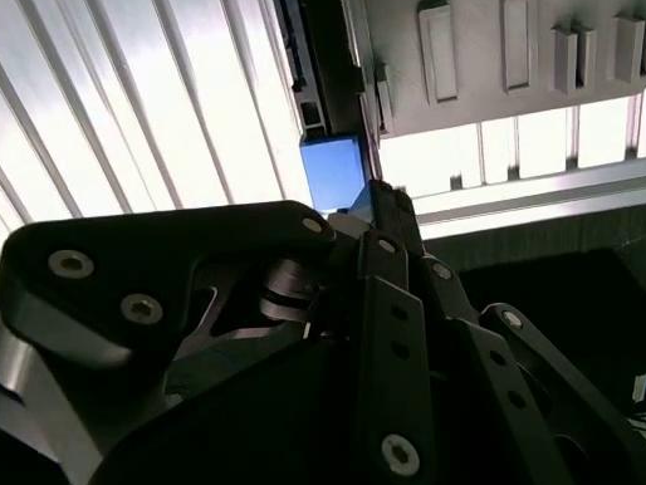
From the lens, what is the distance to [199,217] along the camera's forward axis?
10.0 cm

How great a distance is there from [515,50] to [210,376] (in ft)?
0.88

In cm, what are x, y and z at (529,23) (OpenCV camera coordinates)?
(11.6, -12.3, 27.1)

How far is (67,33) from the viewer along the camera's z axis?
12.28 inches

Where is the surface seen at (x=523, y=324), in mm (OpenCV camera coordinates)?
(47, 19, 114)

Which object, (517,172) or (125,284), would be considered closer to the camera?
(125,284)

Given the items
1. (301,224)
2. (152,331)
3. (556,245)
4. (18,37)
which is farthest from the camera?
(556,245)

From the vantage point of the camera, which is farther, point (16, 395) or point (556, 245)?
point (556, 245)

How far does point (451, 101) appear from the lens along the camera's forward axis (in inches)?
11.72

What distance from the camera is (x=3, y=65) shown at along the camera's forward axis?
12.79 inches

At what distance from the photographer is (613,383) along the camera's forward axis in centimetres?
99.8

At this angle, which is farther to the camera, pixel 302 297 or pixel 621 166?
pixel 621 166

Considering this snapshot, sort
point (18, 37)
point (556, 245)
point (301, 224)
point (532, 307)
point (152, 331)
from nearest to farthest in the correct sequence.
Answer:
point (152, 331) → point (301, 224) → point (18, 37) → point (532, 307) → point (556, 245)

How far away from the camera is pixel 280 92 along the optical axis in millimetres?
322

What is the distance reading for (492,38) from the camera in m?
0.29

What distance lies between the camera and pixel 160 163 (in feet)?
1.16

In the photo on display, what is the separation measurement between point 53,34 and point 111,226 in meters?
0.29

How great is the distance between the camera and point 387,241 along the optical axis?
0.12 m

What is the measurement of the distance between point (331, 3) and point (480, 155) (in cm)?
21.2

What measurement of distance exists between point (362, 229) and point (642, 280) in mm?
1442

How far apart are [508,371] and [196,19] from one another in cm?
28.7

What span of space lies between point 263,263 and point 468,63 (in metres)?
0.24

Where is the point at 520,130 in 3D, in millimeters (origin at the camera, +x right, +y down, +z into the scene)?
(131, -74, 322)
